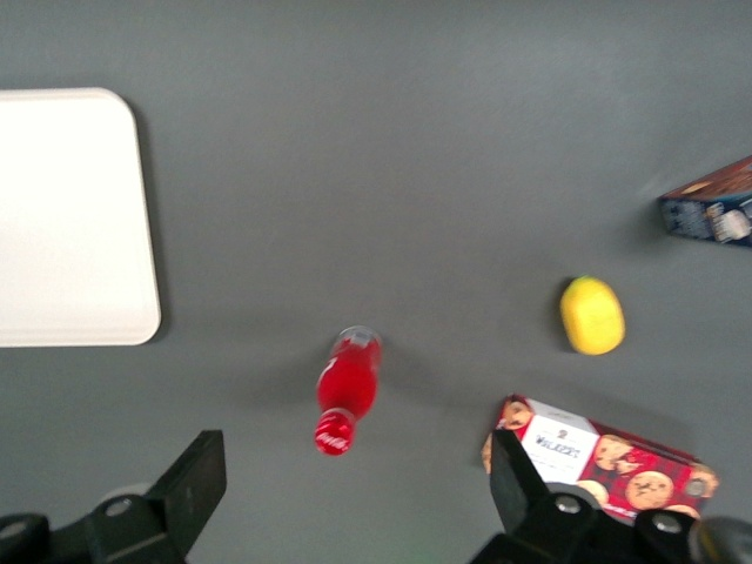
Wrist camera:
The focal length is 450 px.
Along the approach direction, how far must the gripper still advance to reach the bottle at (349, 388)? 21.4 cm
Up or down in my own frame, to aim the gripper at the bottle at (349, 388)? down
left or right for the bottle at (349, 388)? left
